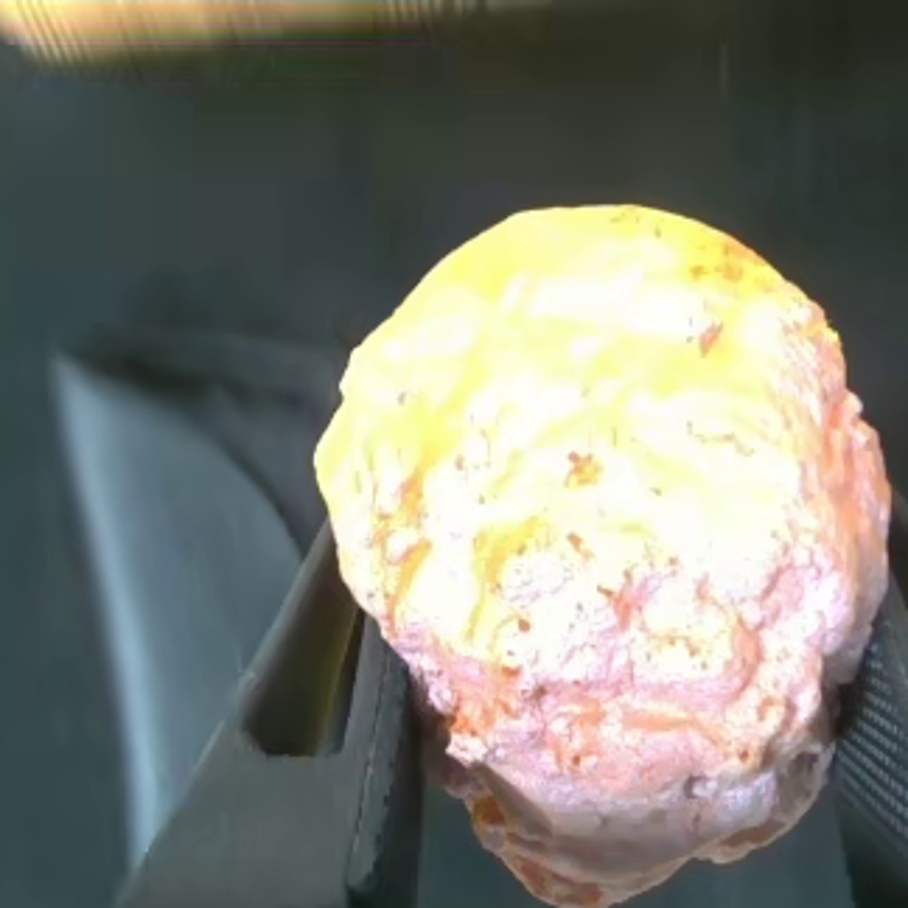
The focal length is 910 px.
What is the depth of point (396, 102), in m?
0.219
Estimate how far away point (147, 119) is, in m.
0.229
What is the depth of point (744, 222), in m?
0.212
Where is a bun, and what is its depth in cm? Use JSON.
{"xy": [603, 533], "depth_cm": 7.3}
